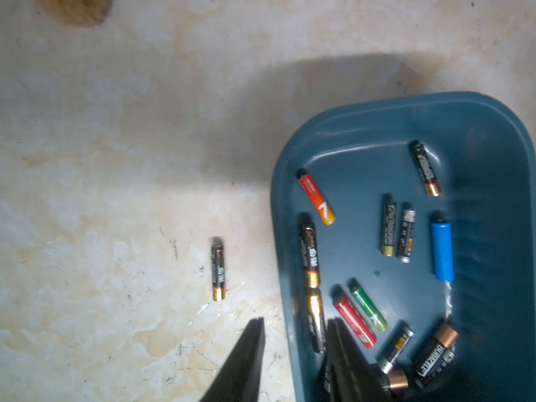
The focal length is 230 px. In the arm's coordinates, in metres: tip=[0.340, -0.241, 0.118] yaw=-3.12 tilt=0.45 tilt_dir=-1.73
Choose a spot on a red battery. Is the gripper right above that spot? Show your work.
Red battery: pixel (344, 306)
Spot straight below the gripper: (296, 291)
Offset right in the image ≈ 0.042 m
Offset up in the image ≈ -0.035 m
Image right, in the arm's axes = (cos(yaw), sin(yaw)) = (cos(-3.12), sin(-3.12)) = (-1.000, -0.022)
Image up, in the arm's axes = (-sin(yaw), cos(yaw)) = (0.022, -1.000)
Move = offset right × image right + offset up × image up = 0.042 × (-1.000, -0.022) + (-0.035) × (0.022, -1.000) = (-0.043, 0.034) m
Goal = tip + move = (0.340, -0.241) + (-0.043, 0.034) = (0.297, -0.207) m
Length of the move = √((-0.043)² + 0.034²) = 0.055 m
Lined up (within 0.02 m)? 0.055 ≥ 0.02, so no
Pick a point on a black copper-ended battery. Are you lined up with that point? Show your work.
Black copper-ended battery: pixel (306, 228)
Spot straight below the gripper: (296, 291)
Offset right in the image ≈ 0.011 m
Offset up in the image ≈ 0.027 m
Image right, in the arm's axes = (cos(yaw), sin(yaw)) = (cos(-3.12), sin(-3.12)) = (-1.000, -0.022)
Image up, in the arm's axes = (-sin(yaw), cos(yaw)) = (0.022, -1.000)
Move = offset right × image right + offset up × image up = 0.011 × (-1.000, -0.022) + 0.027 × (0.022, -1.000) = (-0.010, -0.027) m
Goal = tip + move = (0.340, -0.241) + (-0.010, -0.027) = (0.330, -0.268) m
Length of the move = √((-0.010)² + (-0.027)²) = 0.029 m
Lined up (within 0.02 m)? 0.029 ≥ 0.02, so no
